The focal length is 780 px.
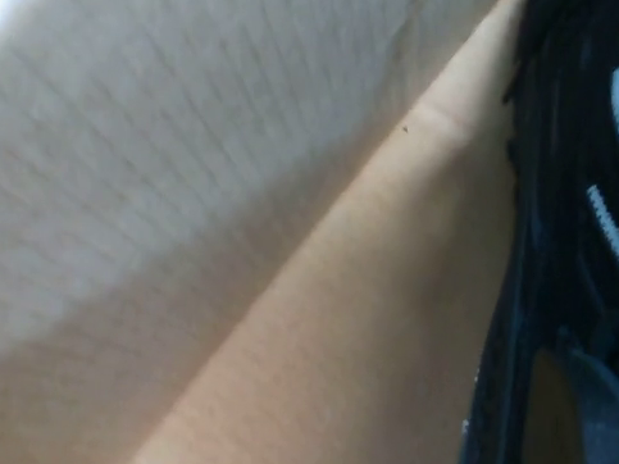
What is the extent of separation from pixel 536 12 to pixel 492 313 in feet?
0.256

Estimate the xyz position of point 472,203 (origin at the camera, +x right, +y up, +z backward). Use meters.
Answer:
(0.042, 0.007, -0.200)

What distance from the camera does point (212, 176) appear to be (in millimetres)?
133

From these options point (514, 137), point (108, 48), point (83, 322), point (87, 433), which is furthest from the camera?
point (514, 137)

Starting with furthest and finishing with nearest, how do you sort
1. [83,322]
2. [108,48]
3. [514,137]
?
[514,137]
[83,322]
[108,48]

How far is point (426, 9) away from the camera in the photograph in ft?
0.559

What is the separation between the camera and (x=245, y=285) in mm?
185

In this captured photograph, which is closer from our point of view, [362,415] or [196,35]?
[196,35]

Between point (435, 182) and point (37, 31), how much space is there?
0.442 feet

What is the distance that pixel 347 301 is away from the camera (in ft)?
0.644

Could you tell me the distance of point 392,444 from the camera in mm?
185

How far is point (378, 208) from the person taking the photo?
0.202 meters

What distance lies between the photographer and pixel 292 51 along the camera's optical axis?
13.0 centimetres

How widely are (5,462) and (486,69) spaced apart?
150 millimetres

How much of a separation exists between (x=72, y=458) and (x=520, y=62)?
0.476 feet

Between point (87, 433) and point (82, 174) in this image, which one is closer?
point (82, 174)

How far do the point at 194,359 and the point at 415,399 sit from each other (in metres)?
0.055

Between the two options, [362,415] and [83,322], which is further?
[362,415]

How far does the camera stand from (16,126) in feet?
0.287

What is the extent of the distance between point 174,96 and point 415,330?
0.346 ft

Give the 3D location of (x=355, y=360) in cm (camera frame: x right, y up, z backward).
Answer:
(1.1, -3.2, -19.2)

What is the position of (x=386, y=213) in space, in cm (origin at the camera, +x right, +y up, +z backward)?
(2.0, 0.5, -20.2)

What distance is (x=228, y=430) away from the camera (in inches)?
7.46
